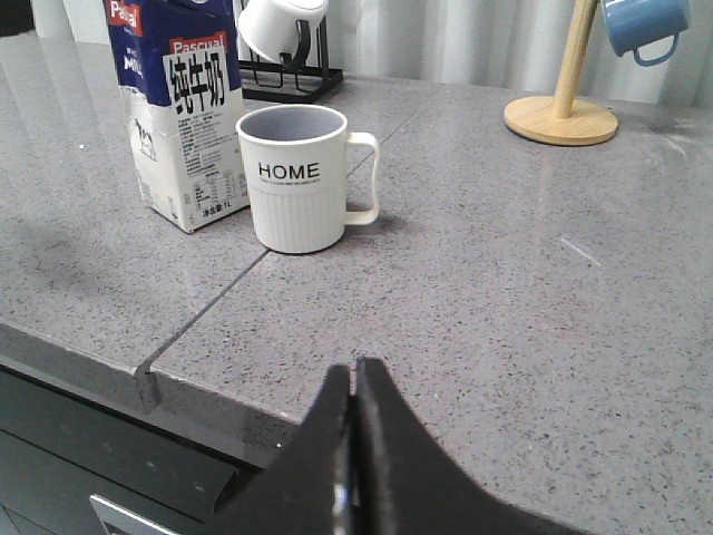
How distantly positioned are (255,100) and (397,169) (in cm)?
29.0

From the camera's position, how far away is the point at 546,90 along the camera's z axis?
76.8 cm

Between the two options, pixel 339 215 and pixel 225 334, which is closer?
pixel 225 334

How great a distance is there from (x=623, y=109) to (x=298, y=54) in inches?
16.37

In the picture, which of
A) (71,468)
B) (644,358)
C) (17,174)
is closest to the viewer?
(644,358)

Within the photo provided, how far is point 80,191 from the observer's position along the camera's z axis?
21.36 inches

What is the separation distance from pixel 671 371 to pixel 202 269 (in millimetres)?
326

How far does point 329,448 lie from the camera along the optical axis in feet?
0.262

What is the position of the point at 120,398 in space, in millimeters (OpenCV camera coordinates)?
(-152, 94, 361)

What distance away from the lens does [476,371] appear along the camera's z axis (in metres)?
0.331

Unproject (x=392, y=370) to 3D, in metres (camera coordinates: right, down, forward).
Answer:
(0.024, 0.070, 0.332)

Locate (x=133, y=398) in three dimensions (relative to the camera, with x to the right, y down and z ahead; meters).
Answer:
(-0.141, 0.092, 0.354)

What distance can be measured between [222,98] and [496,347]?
27.8 cm

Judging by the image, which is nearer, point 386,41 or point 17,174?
point 17,174

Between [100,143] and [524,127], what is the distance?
0.486 m

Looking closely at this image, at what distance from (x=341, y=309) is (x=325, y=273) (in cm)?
4.5

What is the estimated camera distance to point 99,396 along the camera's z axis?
37.6 cm

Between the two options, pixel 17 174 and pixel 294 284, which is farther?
pixel 17 174

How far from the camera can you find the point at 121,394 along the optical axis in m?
0.356

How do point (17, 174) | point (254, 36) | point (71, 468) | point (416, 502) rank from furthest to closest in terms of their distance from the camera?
point (254, 36) > point (17, 174) > point (71, 468) > point (416, 502)

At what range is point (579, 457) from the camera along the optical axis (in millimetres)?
281

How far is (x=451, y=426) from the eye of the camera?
29.8 cm

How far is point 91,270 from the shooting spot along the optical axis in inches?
16.87
